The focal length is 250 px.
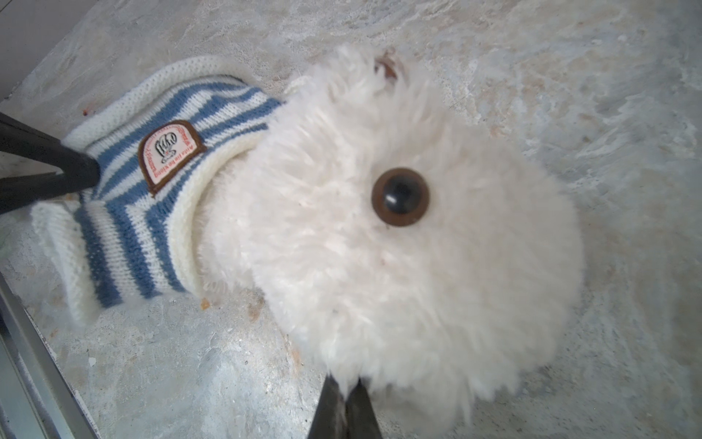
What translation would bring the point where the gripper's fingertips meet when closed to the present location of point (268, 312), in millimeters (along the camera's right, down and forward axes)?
(-51, 3, 90)

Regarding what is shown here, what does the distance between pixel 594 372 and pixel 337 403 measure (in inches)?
6.02

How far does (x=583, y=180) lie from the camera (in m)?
0.162

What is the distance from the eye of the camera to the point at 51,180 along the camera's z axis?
143mm

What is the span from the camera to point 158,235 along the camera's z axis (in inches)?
4.82

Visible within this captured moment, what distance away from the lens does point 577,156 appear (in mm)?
167

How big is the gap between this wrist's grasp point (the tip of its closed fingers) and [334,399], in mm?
22

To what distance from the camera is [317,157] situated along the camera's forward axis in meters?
0.076

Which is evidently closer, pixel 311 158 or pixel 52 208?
pixel 311 158

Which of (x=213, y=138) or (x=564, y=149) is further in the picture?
(x=564, y=149)

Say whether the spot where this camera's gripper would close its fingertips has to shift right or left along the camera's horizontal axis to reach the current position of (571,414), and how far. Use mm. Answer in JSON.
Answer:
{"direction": "right", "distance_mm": 124}

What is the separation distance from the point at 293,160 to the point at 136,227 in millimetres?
101

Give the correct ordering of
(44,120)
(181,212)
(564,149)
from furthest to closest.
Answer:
(44,120)
(564,149)
(181,212)

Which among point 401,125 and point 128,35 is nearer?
point 401,125

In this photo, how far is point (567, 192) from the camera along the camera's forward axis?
16.2 cm

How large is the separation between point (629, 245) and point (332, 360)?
191mm

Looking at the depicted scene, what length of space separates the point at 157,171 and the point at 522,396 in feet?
0.746

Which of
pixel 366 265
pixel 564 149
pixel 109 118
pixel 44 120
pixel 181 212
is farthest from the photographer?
pixel 44 120

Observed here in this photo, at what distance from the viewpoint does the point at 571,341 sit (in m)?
0.139

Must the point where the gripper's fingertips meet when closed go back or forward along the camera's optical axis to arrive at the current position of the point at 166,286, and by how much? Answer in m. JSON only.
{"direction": "forward", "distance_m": 0.033}

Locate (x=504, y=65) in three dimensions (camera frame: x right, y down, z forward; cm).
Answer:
(13.5, -13.0, 20.1)

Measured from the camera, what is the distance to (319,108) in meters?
0.077

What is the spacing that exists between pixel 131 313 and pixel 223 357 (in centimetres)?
10.0

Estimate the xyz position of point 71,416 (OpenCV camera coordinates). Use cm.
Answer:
(-21.4, 13.4, 19.6)

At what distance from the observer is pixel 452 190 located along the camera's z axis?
0.071 metres

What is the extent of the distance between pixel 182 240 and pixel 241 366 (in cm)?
10.3

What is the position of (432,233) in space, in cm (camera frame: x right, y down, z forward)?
(2.7, 0.0, 6.9)
